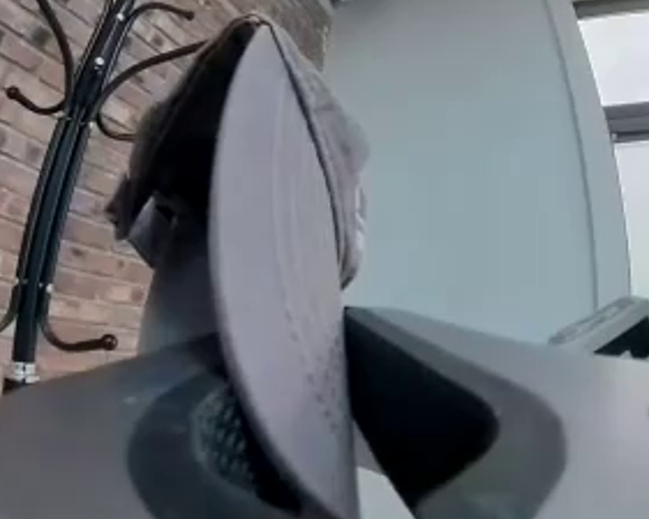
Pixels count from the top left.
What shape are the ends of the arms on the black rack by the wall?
They are curved hooks with rounded knobs at the tips.
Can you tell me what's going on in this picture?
A grey cap is seen up close between the gripper's jaws, with a black coat stand and a brick wall behind it.
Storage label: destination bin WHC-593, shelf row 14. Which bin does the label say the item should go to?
Bin WHC-593
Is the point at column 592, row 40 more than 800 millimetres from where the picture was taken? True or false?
True
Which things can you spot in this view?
A grey cap, gripper jaws, a coat stand, a brick wall, a pale panel and a window.
